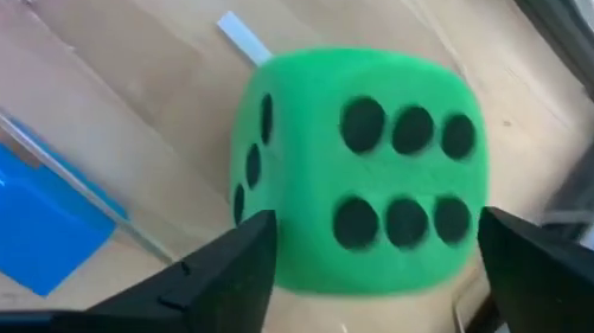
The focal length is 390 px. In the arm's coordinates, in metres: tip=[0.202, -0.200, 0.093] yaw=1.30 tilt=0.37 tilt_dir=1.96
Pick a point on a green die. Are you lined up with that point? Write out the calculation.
Green die: at (358, 167)
Where the gripper would land: (376, 222)
Error right in the picture ≈ -0.006 m
Error up in the picture ≈ 0.017 m
Picture right, in the arm's axes = (cos(yaw), sin(yaw)) = (cos(1.30), sin(1.30)) = (0.267, 0.964)
Picture up, in the arm's axes = (-sin(yaw), cos(yaw)) = (-0.964, 0.267)
Move = error right × picture right + error up × picture up = -0.006 × (0.267, 0.964) + 0.017 × (-0.964, 0.267) = (-0.018, -0.001) m
New position = tip + move = (0.202, -0.200) + (-0.018, -0.001) = (0.184, -0.201) m
Length of the move = √((-0.018)² + (-0.001)²) = 0.018 m
Lined up (within 0.02 m)? 0.018 < 0.02, so yes
